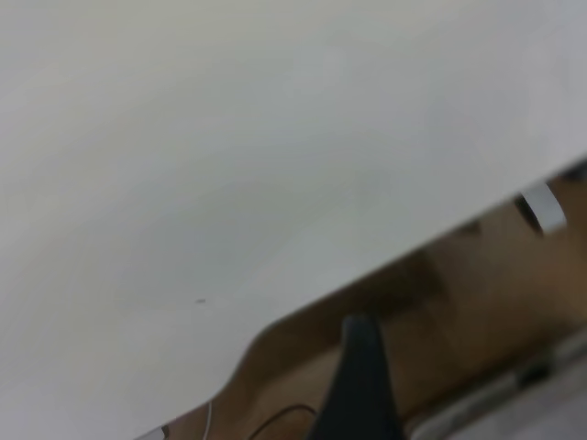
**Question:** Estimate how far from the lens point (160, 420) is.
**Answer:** 34.5cm

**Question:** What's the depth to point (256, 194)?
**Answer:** 39.1cm

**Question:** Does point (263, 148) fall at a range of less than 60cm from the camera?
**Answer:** Yes

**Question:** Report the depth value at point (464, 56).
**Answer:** 42.5cm

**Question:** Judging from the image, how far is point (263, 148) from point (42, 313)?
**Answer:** 18.2cm

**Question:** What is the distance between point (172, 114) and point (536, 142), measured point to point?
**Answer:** 26.3cm

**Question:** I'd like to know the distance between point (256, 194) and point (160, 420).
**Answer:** 15.8cm

